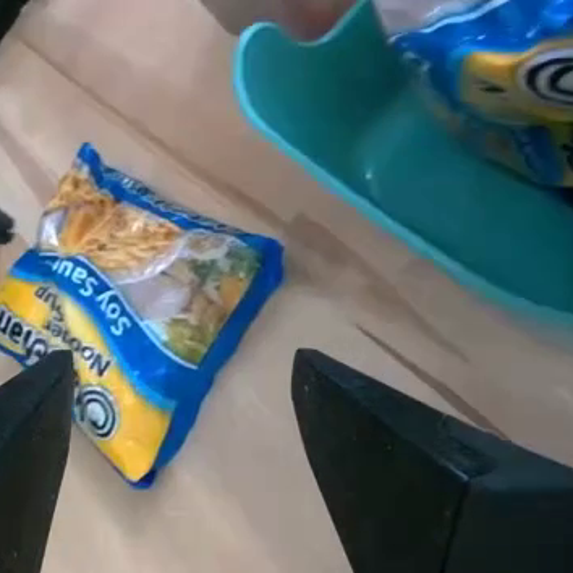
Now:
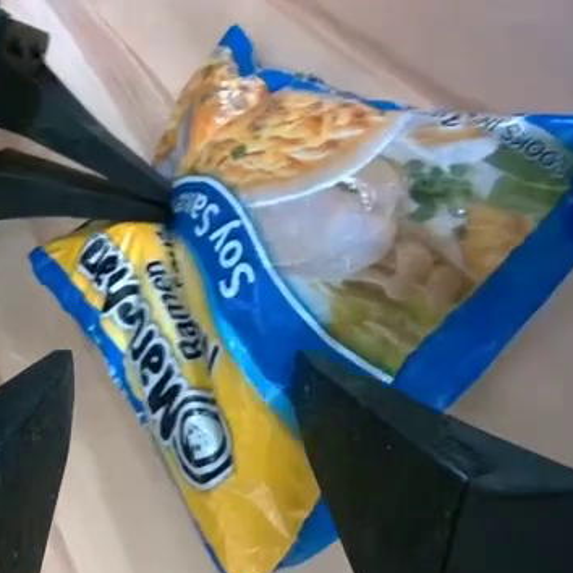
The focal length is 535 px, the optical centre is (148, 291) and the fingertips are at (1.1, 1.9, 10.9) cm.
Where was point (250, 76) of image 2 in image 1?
[102, 188]
